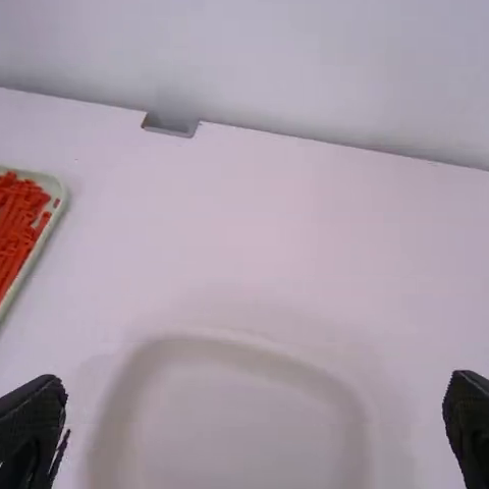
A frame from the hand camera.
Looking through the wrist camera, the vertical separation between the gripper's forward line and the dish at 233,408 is 0.171 meters down.
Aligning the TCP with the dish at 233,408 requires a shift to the left.
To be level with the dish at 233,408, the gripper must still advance 0.152 meters.
